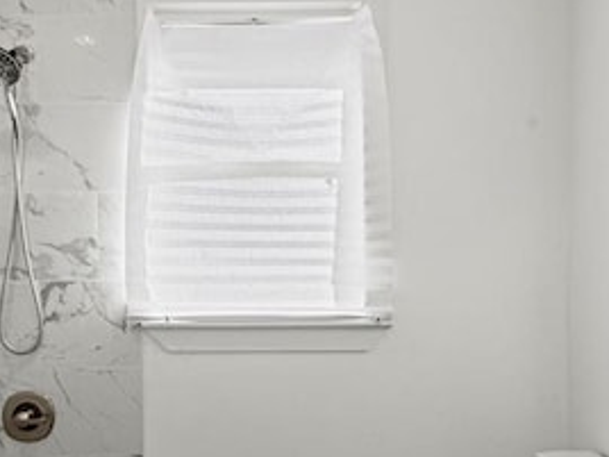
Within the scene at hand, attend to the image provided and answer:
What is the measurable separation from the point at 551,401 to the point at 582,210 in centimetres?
66

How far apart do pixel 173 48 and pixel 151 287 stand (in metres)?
0.82

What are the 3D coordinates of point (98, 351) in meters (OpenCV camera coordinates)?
(-0.71, 0.42, 2.69)

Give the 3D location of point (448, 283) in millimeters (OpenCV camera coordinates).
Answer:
(498, 194, 2750)

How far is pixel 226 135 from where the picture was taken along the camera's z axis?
108 inches

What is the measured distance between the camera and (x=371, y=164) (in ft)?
9.07

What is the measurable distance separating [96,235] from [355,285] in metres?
0.91

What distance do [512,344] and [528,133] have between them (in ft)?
2.39

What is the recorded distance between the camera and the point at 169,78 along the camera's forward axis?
2.76 meters

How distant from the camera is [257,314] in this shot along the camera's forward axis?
106 inches

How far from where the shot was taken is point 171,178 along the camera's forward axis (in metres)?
2.72

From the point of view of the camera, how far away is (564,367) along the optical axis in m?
2.73

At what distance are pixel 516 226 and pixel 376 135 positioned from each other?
579mm

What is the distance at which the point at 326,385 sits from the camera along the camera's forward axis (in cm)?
270

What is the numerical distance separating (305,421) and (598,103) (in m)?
1.40

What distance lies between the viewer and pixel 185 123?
108 inches

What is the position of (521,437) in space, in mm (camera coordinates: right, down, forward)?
(749, 724, 2695)

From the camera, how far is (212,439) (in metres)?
2.68
